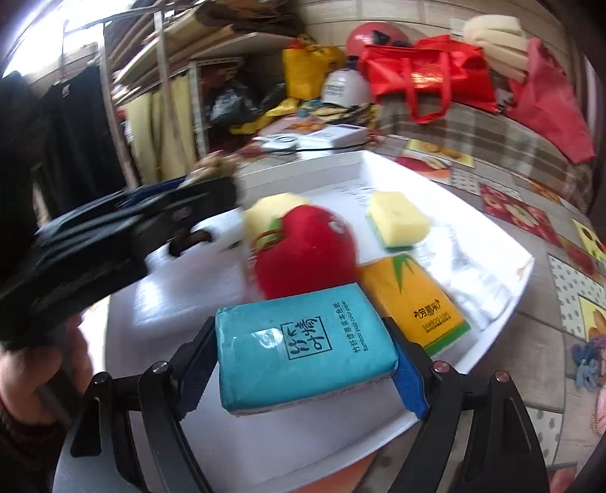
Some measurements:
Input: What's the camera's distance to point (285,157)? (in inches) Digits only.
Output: 15
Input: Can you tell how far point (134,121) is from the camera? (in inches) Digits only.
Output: 44
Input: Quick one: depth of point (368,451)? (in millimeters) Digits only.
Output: 61
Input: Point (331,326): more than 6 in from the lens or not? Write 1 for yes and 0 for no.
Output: 0
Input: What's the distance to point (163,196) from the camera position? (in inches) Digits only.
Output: 3
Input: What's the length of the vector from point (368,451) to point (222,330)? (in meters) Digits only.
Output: 0.08
